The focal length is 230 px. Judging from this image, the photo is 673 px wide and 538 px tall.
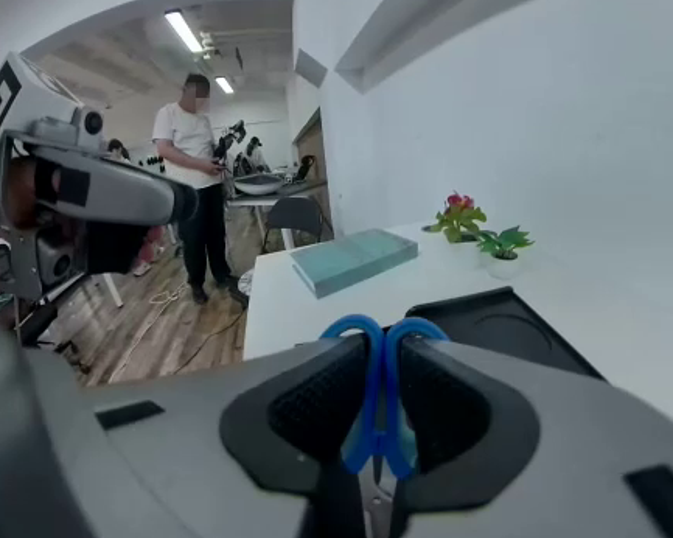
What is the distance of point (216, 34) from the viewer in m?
2.198

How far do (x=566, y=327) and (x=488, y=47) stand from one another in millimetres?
616

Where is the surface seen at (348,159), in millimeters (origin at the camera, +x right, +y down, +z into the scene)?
(59, -640, 1284)

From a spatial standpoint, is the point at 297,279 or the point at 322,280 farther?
the point at 297,279

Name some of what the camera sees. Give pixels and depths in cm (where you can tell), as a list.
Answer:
- scissors (383,395)
- person (204,190)
- box (512,327): 20.4 cm

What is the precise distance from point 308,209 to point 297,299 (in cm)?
86.7

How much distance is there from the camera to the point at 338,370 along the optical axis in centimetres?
9.9

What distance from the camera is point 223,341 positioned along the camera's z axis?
144.0 centimetres

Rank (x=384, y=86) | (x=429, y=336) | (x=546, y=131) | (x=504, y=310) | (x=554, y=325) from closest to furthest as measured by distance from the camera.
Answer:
1. (x=429, y=336)
2. (x=504, y=310)
3. (x=554, y=325)
4. (x=546, y=131)
5. (x=384, y=86)

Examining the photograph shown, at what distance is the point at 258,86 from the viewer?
4021 millimetres

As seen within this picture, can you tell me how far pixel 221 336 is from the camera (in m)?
1.478

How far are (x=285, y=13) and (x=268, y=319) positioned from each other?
386.0 cm

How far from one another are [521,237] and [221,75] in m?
5.928

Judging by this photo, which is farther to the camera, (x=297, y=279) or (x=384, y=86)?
(x=384, y=86)

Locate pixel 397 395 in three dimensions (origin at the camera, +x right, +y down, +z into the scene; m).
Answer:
(0.028, 0.065, 0.113)

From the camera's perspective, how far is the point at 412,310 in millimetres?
253

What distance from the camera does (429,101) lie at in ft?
1.989

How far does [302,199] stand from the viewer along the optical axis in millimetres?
1261
